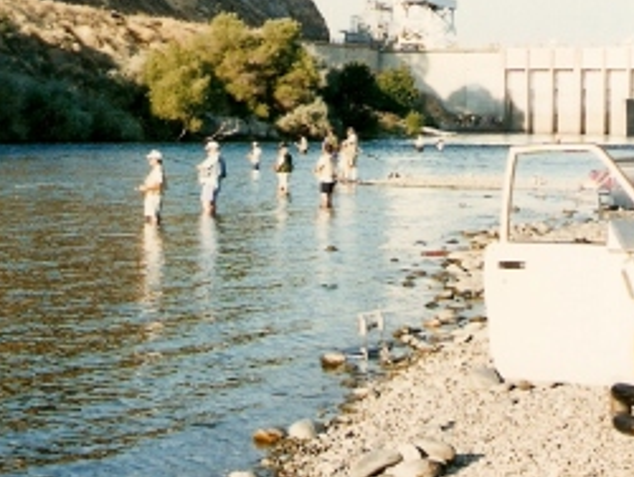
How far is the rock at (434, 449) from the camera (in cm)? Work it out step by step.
Edge pixels: (412, 440), (456, 457)
Real size ≈ 37.8 cm
Size in pixels = √((456 − 412)² + (457 − 440)²) = 47 px
Focal length ≈ 1330 px
Depth = focal length × real size ÷ size in pixels = 1330 × 37.8 ÷ 47 = 1069.7 cm
